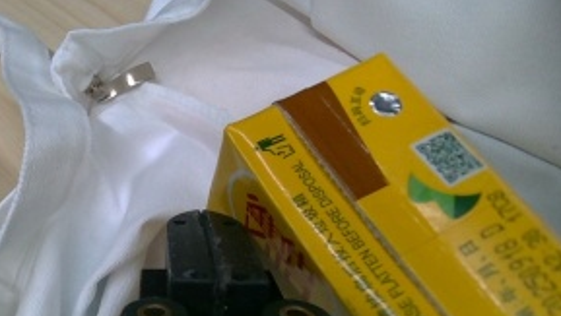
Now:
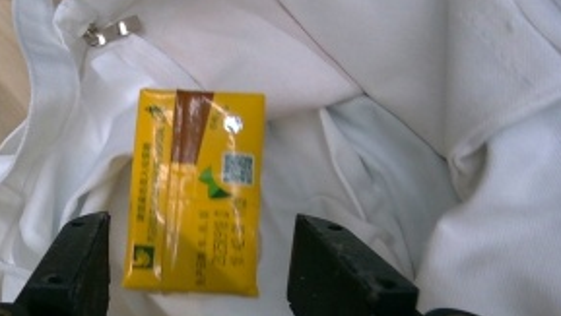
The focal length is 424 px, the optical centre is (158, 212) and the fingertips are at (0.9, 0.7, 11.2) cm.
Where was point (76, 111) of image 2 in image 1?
[87, 165]
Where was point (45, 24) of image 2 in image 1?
[41, 75]
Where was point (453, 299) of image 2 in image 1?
out of view
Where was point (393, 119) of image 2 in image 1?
[494, 144]
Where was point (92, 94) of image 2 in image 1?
[103, 148]
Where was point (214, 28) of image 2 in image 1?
[245, 66]
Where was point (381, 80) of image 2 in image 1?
[471, 94]
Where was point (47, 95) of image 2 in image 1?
[48, 140]
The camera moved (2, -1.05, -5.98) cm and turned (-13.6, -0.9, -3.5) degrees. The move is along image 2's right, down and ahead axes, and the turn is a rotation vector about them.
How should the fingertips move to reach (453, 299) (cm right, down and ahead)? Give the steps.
Match in image 1: out of view, so can't triangulate
Depth ≈ 14.6 cm
Right of the camera = (x - centre x) × depth / focal length = (453 - 158) × 14.6 / 424 = 10.2 cm
Down from the camera = (y - centre y) × depth / focal length = (299 - 212) × 14.6 / 424 = 3.0 cm
Offset = (right, down, depth) - fingertips = (10.2, 3.0, 14.6) - (0.9, 0.7, 11.2) = (9.3, 2.3, 3.4) cm
Between the fingers? no
